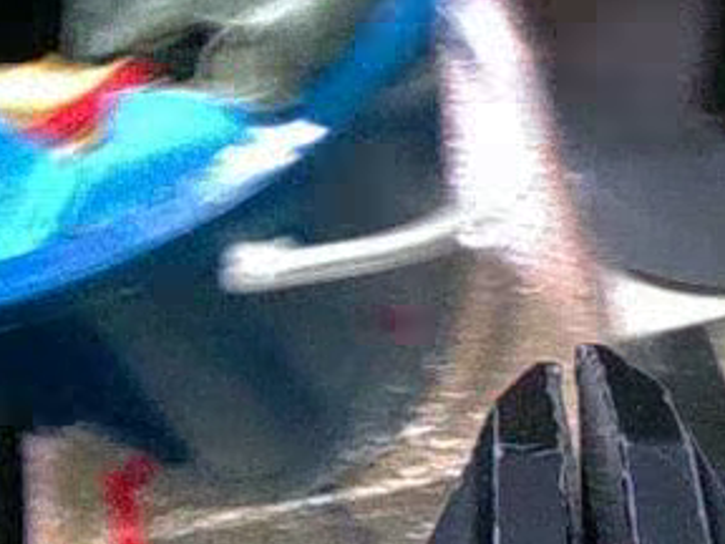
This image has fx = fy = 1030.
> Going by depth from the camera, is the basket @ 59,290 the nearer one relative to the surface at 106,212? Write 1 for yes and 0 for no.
1
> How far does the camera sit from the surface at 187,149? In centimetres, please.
29.1 cm
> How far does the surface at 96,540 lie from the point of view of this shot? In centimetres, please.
55.6 cm
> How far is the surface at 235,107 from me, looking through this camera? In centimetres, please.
28.2 cm
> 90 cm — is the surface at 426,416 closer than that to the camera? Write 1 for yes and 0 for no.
1
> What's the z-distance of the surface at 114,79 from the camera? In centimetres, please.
35.2 cm
